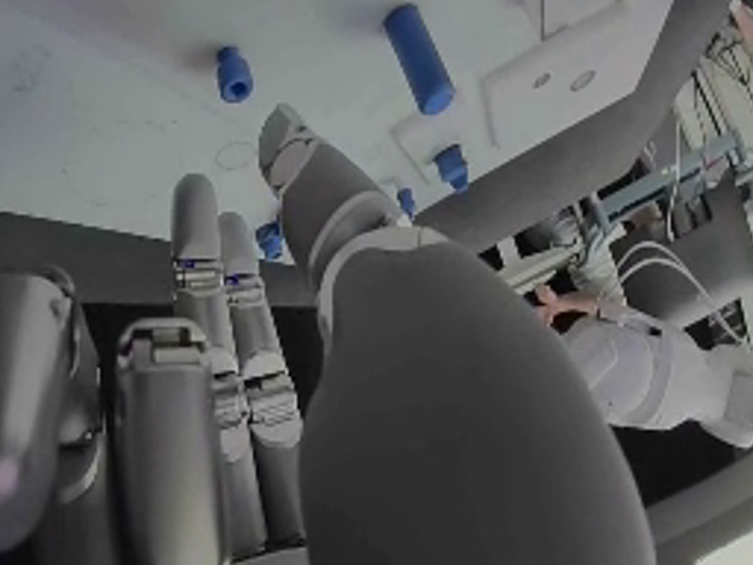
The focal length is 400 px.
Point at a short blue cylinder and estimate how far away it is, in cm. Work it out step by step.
Position in the image: (430, 80)
Edges: (400, 11), (440, 109)
Span in the image = √((440 − 400)² + (109 − 11)²) = 106 px
Physical span ≈ 4.0 cm
Distance from the camera = focal length × physical span ÷ span in the image = 400 × 4.0 ÷ 106 = 15.1 cm
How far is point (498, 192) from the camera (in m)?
0.460
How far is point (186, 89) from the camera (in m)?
0.158
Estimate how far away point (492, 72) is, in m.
0.227
